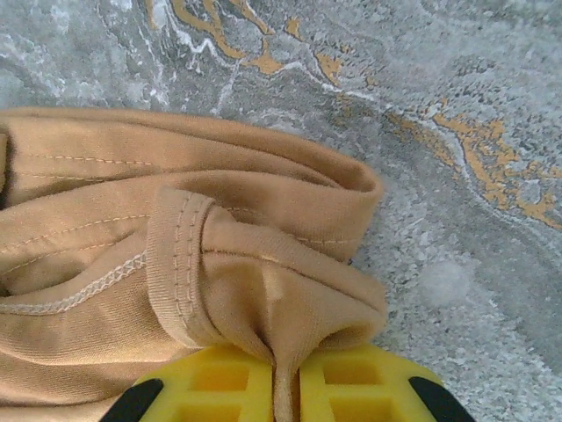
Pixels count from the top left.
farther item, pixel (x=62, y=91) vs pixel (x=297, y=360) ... pixel (x=62, y=91)
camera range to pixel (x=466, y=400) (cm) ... 9.0
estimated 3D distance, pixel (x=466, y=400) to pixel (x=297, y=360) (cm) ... 5.6
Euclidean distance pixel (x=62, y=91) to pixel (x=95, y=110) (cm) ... 1.3
